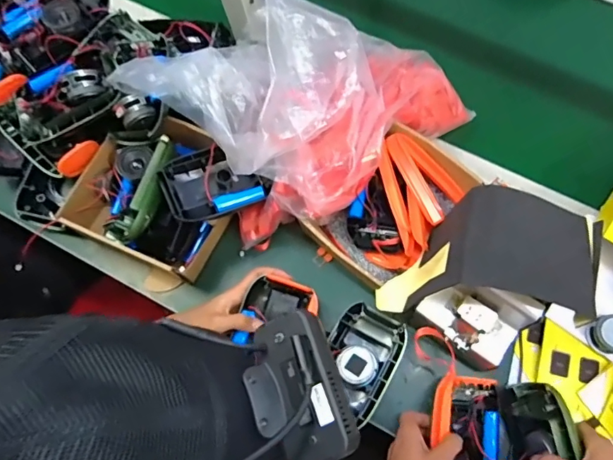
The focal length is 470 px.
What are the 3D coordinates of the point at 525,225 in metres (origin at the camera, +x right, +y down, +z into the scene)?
(0.259, -0.005, 0.532)

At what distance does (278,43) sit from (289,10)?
41 millimetres

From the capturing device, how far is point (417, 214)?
635 millimetres

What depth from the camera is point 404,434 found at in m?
0.539

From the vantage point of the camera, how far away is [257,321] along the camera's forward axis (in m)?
0.612

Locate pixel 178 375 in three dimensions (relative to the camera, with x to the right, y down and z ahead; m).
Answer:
(-0.076, 0.088, 0.290)

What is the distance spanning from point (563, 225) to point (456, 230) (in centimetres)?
12.6

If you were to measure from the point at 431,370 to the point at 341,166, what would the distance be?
0.308 m

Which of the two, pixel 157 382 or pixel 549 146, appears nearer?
pixel 157 382

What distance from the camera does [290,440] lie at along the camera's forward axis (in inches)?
12.17

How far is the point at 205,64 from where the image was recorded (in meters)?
0.543

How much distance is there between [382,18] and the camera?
0.837m

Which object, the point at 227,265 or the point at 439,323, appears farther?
the point at 227,265

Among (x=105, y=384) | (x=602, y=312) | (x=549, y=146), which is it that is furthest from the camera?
(x=549, y=146)

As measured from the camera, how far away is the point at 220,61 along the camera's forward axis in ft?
1.838

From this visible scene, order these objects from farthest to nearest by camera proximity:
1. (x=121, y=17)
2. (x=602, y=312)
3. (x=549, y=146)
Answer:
(x=121, y=17) → (x=549, y=146) → (x=602, y=312)

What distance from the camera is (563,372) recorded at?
597mm

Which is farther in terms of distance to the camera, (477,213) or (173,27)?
(173,27)

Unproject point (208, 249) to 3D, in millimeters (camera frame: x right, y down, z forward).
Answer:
(-138, 29, 696)

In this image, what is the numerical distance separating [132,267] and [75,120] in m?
0.219

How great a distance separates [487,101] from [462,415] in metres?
0.500

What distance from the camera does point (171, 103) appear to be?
1.735 ft

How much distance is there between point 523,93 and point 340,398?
0.620 m
